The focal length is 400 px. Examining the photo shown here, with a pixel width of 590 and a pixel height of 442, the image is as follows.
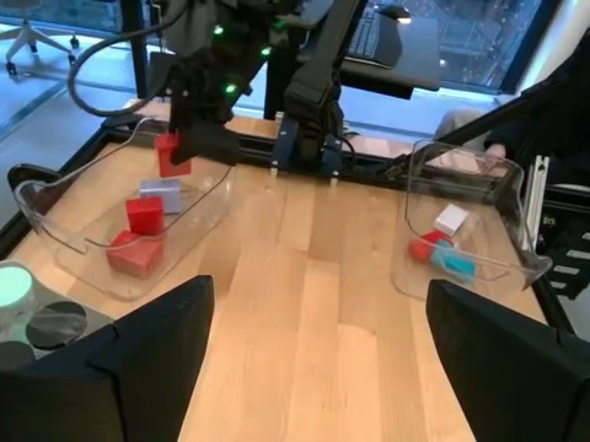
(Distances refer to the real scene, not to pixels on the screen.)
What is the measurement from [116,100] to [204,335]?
2745mm

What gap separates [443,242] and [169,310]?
1.783 ft

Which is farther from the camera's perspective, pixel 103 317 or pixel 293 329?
pixel 293 329

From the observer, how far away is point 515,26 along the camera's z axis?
3022mm

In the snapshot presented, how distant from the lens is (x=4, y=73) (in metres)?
2.567

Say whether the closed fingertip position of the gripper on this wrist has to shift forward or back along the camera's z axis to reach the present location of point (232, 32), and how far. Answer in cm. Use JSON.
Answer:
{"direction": "forward", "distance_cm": 28.8}

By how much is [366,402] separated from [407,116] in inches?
98.58

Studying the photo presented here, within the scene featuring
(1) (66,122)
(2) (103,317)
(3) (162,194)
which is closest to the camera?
(2) (103,317)

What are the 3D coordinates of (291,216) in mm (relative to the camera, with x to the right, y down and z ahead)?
(-5, -7, 626)

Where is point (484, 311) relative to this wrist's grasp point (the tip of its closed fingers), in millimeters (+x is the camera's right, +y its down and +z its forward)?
(34, -1, -25)

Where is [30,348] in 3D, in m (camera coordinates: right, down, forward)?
(-0.212, 0.102, 0.307)

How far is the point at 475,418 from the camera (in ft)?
0.279

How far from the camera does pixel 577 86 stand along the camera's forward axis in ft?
1.909

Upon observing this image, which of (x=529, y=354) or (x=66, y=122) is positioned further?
(x=66, y=122)

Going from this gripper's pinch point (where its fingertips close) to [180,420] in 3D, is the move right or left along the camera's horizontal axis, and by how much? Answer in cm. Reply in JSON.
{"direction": "left", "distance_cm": 3.1}

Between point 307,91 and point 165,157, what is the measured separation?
240 mm

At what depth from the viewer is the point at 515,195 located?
647 mm

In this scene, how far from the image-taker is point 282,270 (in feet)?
1.775

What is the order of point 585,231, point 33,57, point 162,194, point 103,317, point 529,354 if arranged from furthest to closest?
point 33,57 → point 585,231 → point 162,194 → point 103,317 → point 529,354

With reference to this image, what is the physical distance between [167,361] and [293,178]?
63.7cm

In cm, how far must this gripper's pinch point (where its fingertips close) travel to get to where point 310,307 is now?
40.2

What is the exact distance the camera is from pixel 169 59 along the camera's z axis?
17.04 inches

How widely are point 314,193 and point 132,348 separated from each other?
623mm

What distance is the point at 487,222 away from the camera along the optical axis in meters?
0.682

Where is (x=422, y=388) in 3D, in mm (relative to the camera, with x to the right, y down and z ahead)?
(140, 185, 439)

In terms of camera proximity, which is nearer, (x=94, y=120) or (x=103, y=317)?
(x=103, y=317)

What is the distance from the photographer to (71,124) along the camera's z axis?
2.229 meters
